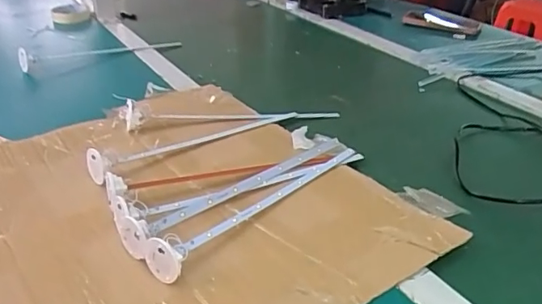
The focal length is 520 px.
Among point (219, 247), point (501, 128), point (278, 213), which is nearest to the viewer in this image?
point (219, 247)

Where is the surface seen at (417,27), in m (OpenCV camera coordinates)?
(0.336, -0.284, 1.194)

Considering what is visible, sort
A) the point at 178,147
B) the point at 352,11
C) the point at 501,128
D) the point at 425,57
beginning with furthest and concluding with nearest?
the point at 352,11 > the point at 425,57 > the point at 501,128 > the point at 178,147

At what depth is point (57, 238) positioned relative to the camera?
1.625 feet

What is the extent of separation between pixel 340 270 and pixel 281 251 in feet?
0.191

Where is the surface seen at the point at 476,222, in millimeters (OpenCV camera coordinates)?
(203, 70, 517)

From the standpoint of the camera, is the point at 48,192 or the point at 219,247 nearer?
the point at 219,247

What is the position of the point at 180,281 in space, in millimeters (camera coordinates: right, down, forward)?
(-74, 107, 431)

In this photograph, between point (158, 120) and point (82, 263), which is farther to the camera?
point (158, 120)

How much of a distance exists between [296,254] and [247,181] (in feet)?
0.367

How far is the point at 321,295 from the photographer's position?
1.368ft

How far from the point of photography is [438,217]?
51.3 cm

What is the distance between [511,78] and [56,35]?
0.950 m

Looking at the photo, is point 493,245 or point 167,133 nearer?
point 493,245

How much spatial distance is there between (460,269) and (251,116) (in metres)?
0.365

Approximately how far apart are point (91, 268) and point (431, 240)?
30.5 centimetres

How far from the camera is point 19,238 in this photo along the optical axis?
49.5cm

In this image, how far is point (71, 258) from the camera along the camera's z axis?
0.472m

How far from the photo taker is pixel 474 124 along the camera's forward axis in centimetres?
72.3

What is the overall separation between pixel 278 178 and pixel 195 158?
0.383ft

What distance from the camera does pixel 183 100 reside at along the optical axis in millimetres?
781

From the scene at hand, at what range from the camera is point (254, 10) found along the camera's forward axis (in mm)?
1451

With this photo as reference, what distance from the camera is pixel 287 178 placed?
0.568 meters
